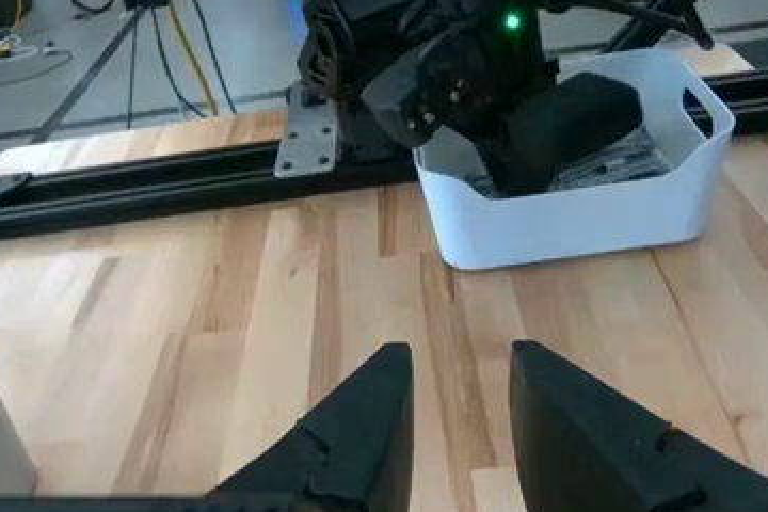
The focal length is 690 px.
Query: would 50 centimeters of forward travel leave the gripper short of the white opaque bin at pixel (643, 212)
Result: no
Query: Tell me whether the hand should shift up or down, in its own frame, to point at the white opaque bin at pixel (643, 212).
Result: down
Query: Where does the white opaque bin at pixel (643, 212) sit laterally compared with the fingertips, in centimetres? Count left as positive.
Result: -14.7
